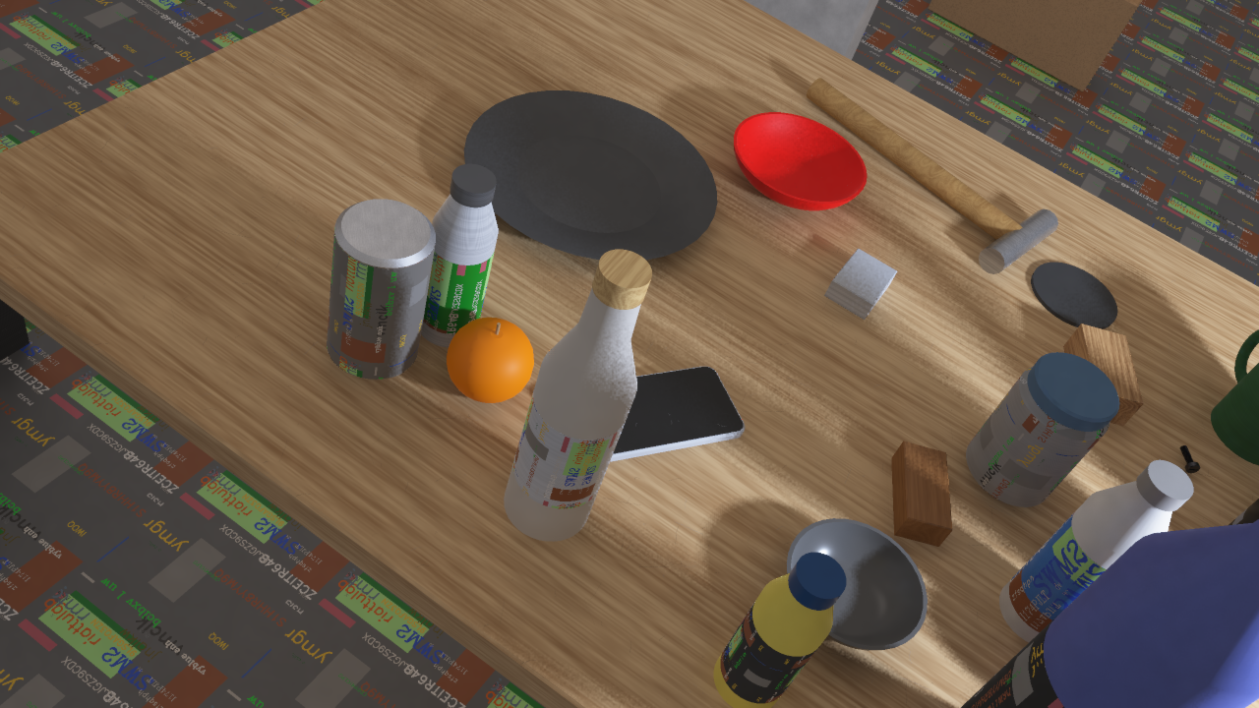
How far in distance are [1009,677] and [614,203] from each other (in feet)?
1.763

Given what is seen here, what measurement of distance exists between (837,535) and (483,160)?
1.461 ft

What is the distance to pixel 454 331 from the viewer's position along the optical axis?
2.758 ft

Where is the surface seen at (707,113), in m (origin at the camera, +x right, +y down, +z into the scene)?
(0.079, -0.243, 1.141)

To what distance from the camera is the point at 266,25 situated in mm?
2491

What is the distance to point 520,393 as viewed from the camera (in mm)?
840

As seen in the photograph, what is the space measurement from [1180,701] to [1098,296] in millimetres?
625

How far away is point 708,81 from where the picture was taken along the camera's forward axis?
3.873 ft

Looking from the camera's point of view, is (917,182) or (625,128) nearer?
(625,128)

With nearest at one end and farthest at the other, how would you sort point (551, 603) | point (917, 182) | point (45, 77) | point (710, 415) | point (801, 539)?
point (551, 603)
point (801, 539)
point (710, 415)
point (917, 182)
point (45, 77)

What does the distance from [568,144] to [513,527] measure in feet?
1.386

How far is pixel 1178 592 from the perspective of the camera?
1.727ft

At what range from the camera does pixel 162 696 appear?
1485 mm

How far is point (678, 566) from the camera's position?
77.3 cm

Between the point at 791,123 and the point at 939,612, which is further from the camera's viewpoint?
the point at 791,123

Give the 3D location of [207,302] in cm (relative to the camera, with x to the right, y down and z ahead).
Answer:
(-30.9, -3.8, 82.6)

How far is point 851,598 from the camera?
2.577 ft
